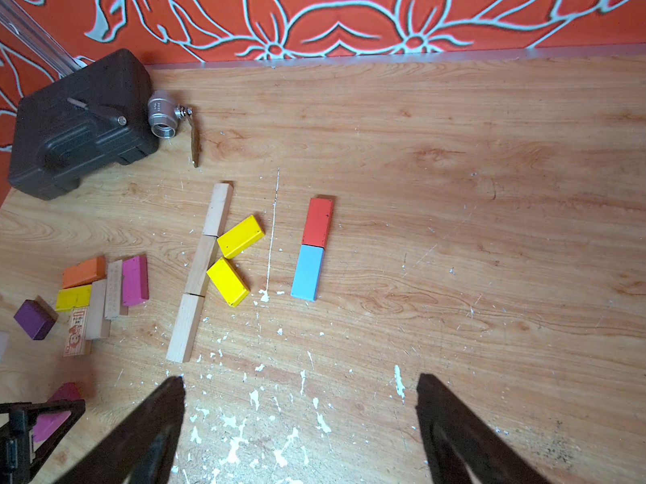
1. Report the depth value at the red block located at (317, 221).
35.0 cm
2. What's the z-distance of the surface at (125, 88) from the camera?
40.5 cm
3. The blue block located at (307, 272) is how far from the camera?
33.1 cm
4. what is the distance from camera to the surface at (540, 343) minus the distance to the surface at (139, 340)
-5.8 cm
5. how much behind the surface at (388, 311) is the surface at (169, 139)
13.2 cm
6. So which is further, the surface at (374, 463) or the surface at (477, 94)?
the surface at (477, 94)
